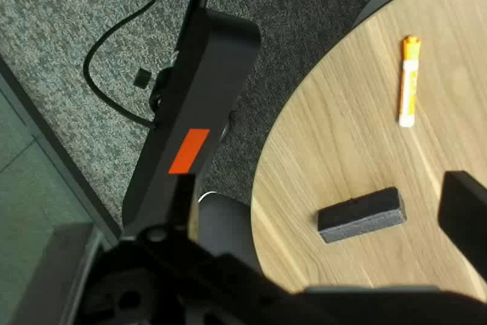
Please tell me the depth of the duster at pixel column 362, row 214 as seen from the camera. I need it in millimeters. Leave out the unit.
667
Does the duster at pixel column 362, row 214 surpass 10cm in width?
no
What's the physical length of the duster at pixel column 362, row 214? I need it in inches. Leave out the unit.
5.3
